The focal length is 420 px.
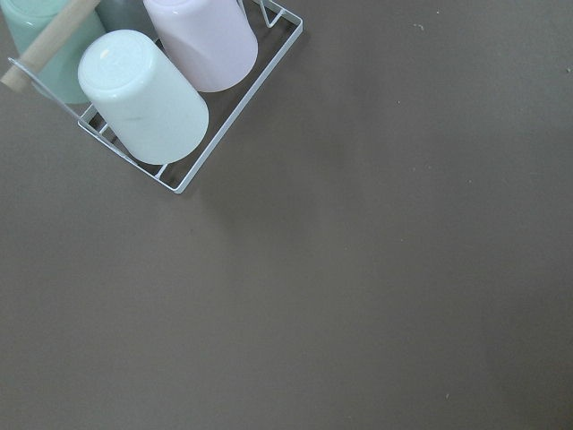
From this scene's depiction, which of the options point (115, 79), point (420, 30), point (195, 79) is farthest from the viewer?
point (420, 30)

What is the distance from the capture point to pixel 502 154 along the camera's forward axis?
0.418 metres

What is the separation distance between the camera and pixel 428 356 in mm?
383

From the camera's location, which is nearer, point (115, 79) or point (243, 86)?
point (115, 79)

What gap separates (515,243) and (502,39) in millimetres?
218

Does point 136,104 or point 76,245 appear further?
point 76,245

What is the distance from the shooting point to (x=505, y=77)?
0.434 m

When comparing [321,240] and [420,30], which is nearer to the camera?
[321,240]

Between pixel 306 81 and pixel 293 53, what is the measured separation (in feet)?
0.117

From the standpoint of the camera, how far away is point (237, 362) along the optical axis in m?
0.388

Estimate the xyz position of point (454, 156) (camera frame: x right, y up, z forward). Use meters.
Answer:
(0.169, 0.062, 0.419)

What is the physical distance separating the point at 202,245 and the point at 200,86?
15.2 centimetres

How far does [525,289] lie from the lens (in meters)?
0.392

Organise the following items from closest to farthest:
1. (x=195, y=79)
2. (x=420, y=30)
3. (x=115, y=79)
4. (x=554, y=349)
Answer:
(x=115, y=79)
(x=195, y=79)
(x=554, y=349)
(x=420, y=30)

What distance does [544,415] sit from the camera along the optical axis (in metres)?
0.370

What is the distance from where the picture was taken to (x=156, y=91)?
28.2cm

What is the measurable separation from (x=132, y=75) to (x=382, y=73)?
0.269 meters

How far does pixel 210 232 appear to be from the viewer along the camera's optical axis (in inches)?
16.26

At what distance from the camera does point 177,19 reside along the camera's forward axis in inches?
11.27

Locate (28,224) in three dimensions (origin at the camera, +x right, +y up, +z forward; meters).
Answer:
(-0.262, -0.007, 0.421)

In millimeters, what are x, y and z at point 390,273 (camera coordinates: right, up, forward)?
(99, -54, 399)

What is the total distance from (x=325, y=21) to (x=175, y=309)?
34.1cm

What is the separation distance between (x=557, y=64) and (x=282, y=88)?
0.290 m
